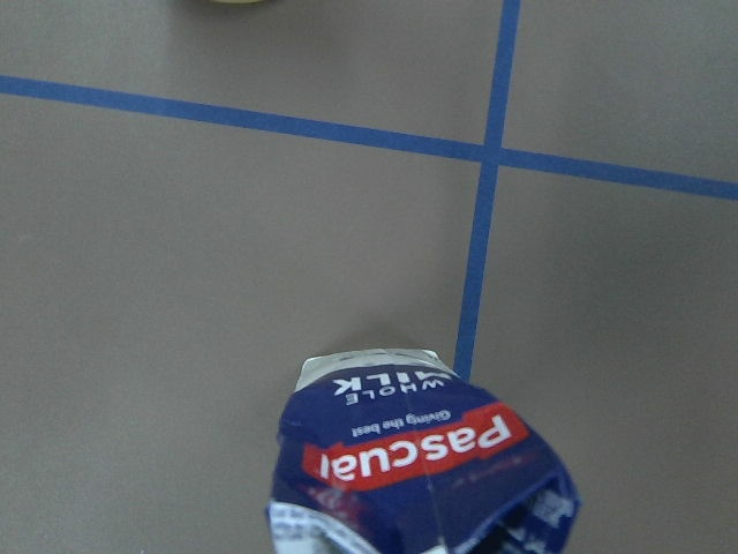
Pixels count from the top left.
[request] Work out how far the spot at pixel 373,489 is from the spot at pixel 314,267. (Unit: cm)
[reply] 18.3 centimeters
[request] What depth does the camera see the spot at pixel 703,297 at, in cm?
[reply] 30.4 centimeters
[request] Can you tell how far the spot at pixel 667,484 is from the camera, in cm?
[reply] 30.0 centimeters
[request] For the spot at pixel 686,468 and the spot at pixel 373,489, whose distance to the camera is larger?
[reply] The spot at pixel 686,468
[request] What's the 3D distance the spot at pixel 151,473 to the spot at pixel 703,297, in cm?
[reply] 32.4 centimeters
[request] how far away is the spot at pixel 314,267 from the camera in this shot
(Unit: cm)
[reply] 30.0 centimeters
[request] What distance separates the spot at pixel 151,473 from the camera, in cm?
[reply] 29.4 centimeters
